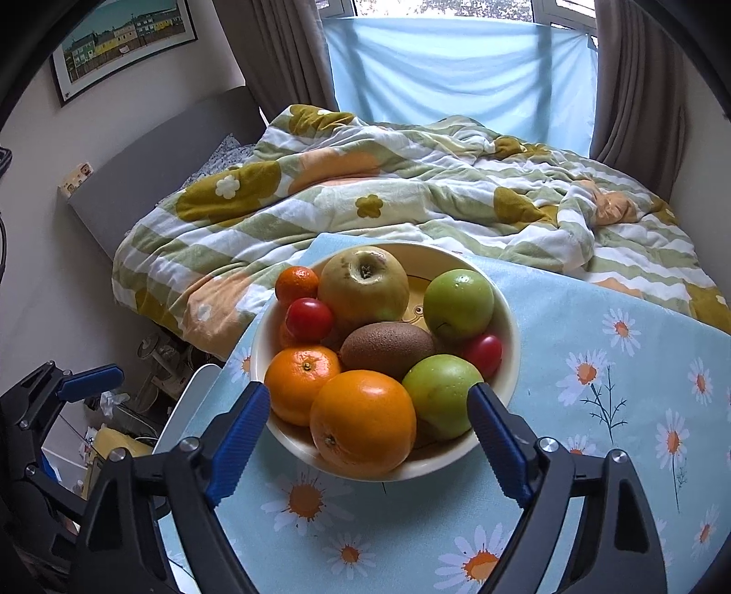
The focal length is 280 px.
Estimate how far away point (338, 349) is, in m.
0.203
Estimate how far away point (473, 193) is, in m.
0.589
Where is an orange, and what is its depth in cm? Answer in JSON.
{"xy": [361, 415], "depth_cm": 12.6}
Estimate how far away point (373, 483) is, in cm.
16.8
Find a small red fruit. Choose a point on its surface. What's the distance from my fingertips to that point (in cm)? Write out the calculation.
Where the fingertips would meet: pixel (368, 389), depth ≈ 12.9 cm
Small red fruit: pixel (308, 318), depth ≈ 18.8 cm
Forward = object depth - fingertip depth = 18.8 - 12.9 = 5.9 cm
Right of the fingertips ≈ -4.0 cm
Down from the fingertips ≈ -3.2 cm
Total distance = sqrt(forward^2 + right^2 + down^2) = sqrt(5.9^2 + (-4.0)^2 + (-3.2)^2) = 7.8 cm
